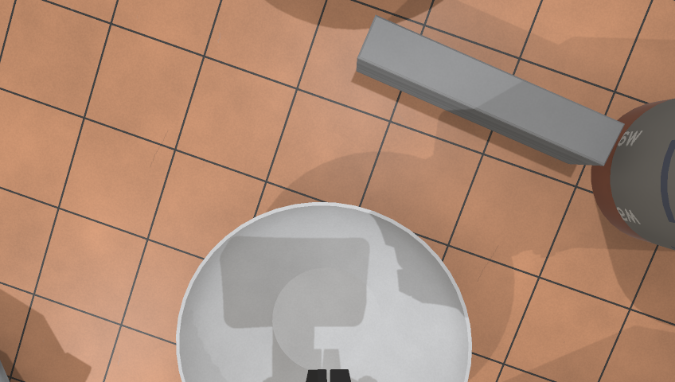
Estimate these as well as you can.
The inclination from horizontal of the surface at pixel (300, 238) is 38°.
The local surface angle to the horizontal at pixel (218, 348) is 40°.
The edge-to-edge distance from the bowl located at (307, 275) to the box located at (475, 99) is 2 inches.
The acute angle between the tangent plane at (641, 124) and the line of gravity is 0°.
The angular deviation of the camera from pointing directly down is 6°.
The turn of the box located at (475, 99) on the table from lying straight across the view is 23°.
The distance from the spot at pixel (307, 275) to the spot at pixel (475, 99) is 4 inches.
